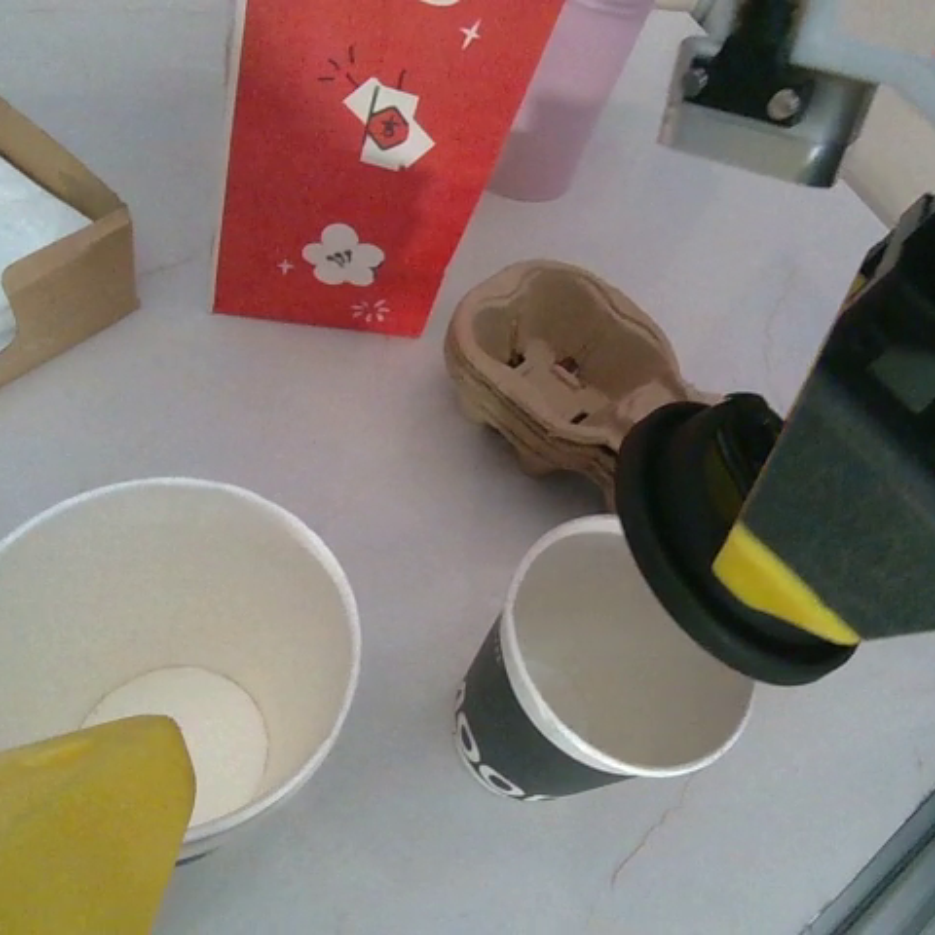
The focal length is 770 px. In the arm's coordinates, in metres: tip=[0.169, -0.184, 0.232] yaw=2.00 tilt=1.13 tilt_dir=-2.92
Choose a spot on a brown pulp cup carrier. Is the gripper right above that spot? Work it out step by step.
Brown pulp cup carrier: at (554, 361)
Where the gripper would land: (312, 932)
Offset right in the image ≈ 0.077 m
Offset up in the image ≈ 0.273 m
Image right, in the arm's axes = (cos(yaw), sin(yaw)) = (cos(2.00), sin(2.00)) = (-0.416, 0.909)
Image up, in the arm's axes = (-sin(yaw), cos(yaw)) = (-0.909, -0.416)
Move = offset right * image right + offset up * image up = 0.077 * (-0.416, 0.909) + 0.273 * (-0.909, -0.416) = (-0.280, -0.044) m
Target = tip + move = (0.169, -0.184) + (-0.280, -0.044) = (-0.111, -0.228) m
Distance to move = sqrt((-0.280)^2 + (-0.044)^2) = 0.283 m
Lined up (within 0.02 m)? 0.283 >= 0.02, so no
